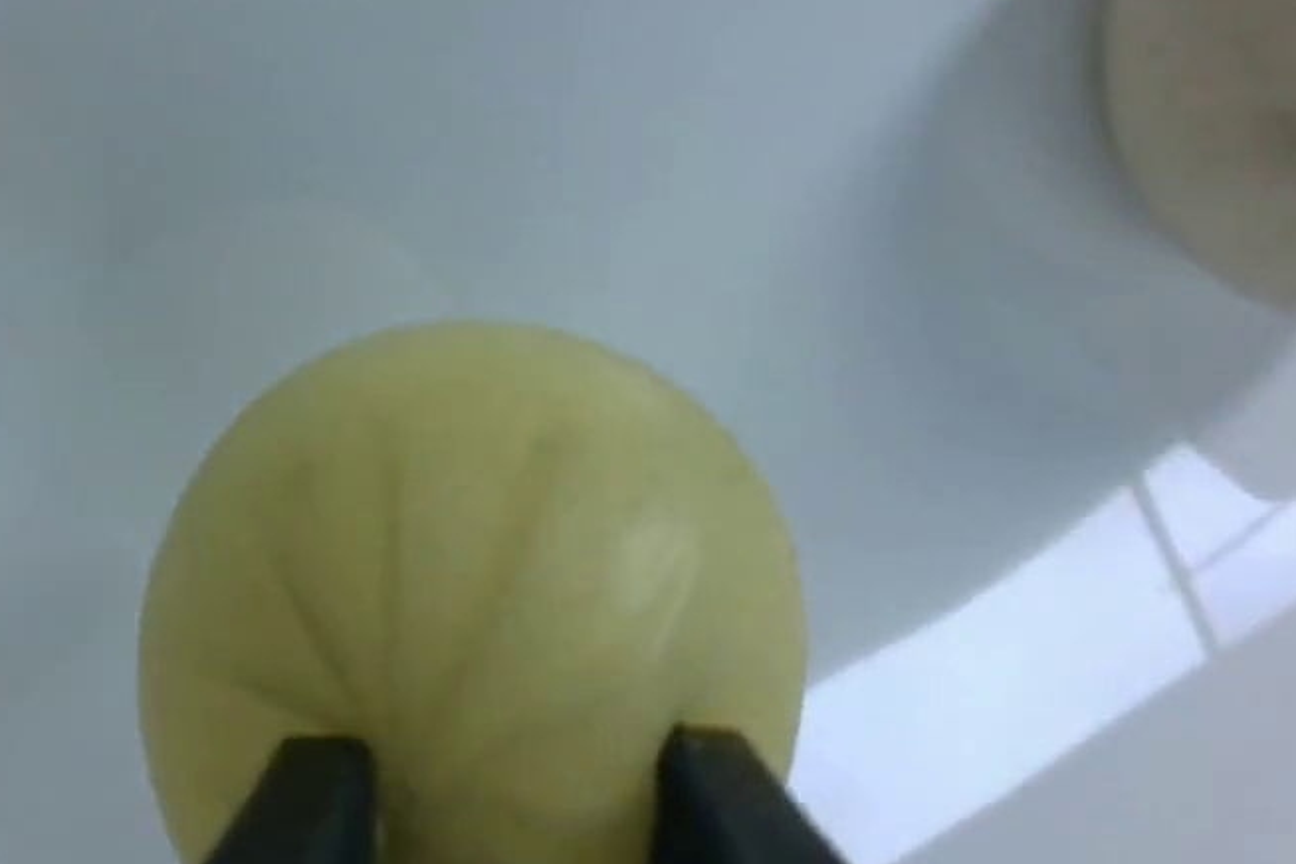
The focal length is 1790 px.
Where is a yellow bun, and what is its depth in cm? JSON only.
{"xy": [476, 575], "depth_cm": 10.8}
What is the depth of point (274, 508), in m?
0.115
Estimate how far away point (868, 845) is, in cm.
20.5
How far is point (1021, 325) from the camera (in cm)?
20.0
